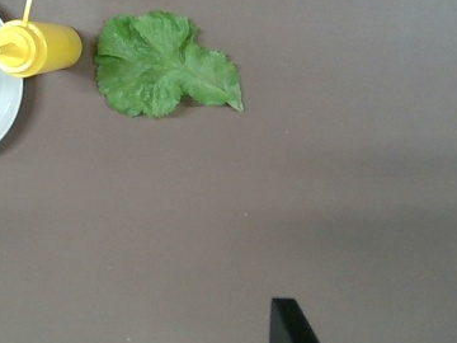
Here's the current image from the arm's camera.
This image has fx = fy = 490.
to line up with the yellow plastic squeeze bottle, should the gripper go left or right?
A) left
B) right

A)

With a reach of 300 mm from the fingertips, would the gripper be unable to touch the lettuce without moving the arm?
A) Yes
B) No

A)

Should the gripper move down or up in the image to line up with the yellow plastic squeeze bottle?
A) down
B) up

B)

